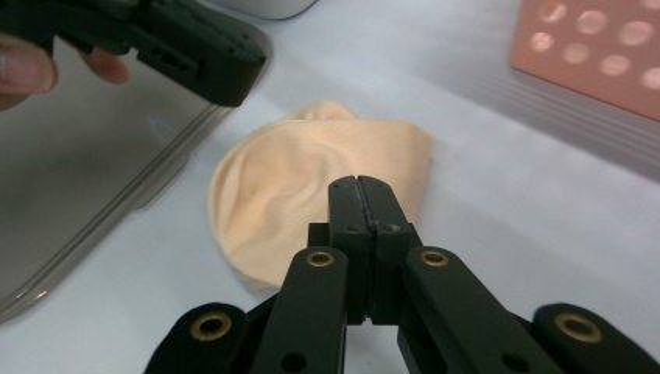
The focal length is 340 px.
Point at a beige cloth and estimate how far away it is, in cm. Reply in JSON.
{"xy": [324, 145], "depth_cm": 15.1}
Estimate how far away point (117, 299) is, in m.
0.17
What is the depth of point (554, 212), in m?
0.14
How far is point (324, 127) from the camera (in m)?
0.15
